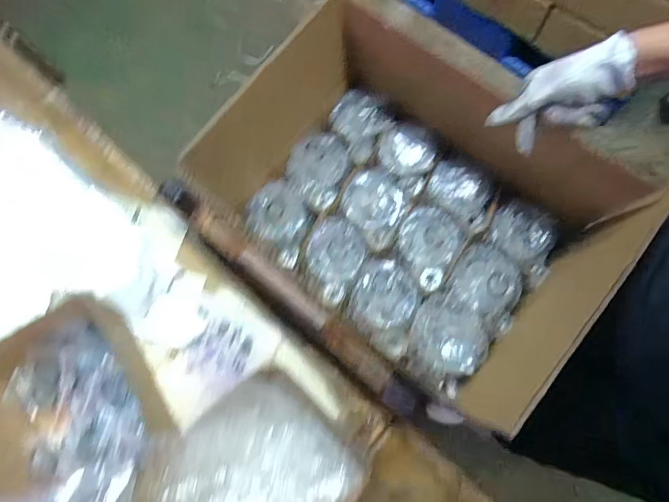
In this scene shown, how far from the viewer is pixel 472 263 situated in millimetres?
653

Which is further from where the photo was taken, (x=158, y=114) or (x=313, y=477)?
(x=158, y=114)

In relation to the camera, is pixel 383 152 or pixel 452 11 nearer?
pixel 383 152

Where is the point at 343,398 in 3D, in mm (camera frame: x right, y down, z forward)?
(11, 173, 494)

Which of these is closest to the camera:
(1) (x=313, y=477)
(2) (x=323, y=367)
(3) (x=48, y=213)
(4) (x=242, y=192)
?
(1) (x=313, y=477)

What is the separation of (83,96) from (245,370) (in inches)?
55.75

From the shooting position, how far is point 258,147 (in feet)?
3.922

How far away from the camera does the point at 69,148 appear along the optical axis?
0.600 metres

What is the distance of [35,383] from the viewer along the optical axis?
49.9 centimetres

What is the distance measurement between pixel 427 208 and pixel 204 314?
381 millimetres

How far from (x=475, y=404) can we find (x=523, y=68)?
59.76 inches

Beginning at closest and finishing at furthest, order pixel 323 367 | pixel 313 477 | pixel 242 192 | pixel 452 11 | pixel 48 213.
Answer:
pixel 313 477, pixel 323 367, pixel 48 213, pixel 242 192, pixel 452 11

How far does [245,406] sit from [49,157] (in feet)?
1.505

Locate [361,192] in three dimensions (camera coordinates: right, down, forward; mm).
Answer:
(45, -98, 701)

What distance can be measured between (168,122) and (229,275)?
137.3cm

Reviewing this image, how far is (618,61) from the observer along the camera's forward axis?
41.9cm

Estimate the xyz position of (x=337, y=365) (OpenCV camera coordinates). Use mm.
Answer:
(4, 136, 503)

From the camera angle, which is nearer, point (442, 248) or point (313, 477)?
point (313, 477)

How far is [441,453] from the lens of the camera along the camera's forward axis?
48.8cm

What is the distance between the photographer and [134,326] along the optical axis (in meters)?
0.512

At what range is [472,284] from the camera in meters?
0.640

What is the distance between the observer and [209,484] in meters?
0.397

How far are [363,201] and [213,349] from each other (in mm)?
333
